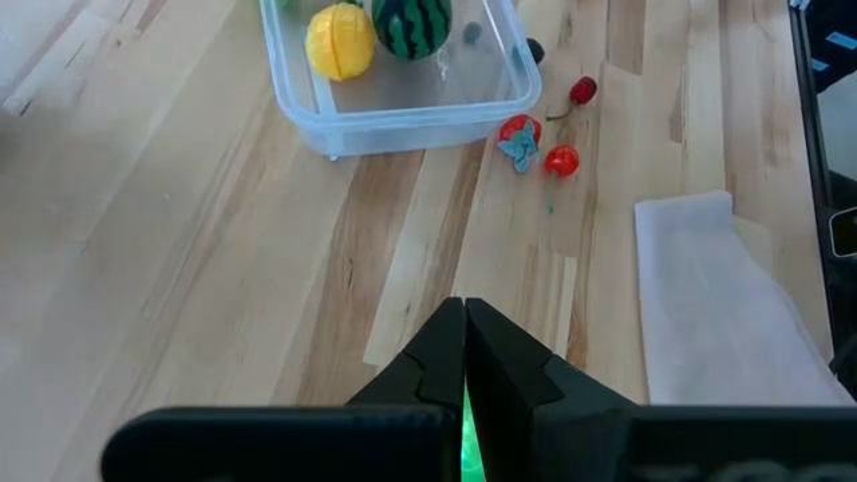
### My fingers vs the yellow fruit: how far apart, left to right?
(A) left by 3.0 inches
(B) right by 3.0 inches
(A)

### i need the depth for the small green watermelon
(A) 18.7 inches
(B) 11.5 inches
(B)

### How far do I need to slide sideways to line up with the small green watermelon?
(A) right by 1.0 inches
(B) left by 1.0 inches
(B)

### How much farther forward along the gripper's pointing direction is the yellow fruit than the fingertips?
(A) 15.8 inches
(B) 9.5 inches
(B)

